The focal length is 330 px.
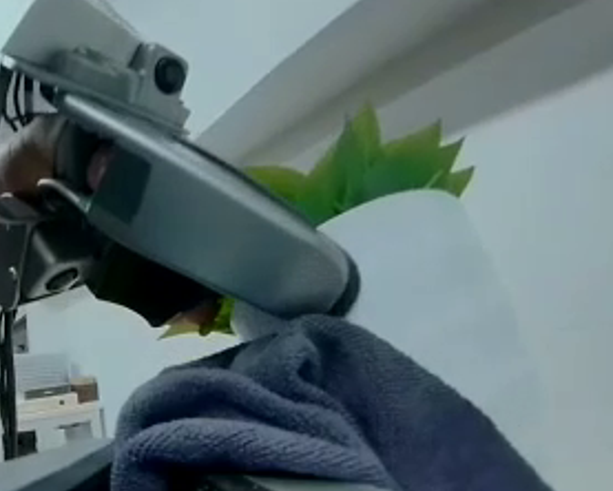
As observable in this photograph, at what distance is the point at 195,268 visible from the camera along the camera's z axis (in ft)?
0.32

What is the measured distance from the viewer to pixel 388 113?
1.843 ft

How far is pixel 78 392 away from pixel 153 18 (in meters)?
1.61

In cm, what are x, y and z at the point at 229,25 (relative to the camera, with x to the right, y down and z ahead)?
(-11.2, -40.9, 56.4)

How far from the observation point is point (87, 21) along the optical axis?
3.82 inches

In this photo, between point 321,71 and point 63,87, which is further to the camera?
point 321,71

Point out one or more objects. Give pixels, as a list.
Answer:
- cloth (344,394)

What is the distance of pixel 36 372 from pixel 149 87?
1876mm

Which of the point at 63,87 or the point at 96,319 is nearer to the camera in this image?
the point at 63,87

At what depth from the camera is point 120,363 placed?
3.804 ft

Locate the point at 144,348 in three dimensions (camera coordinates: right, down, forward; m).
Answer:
(-0.538, 0.361, 1.024)

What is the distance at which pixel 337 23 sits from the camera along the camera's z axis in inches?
17.37

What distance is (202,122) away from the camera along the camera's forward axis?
2.006 feet

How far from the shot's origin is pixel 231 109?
56.8cm

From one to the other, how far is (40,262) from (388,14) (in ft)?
1.71

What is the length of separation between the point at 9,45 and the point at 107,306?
4.697 feet

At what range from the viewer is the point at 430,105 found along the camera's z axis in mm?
520

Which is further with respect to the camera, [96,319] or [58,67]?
[96,319]
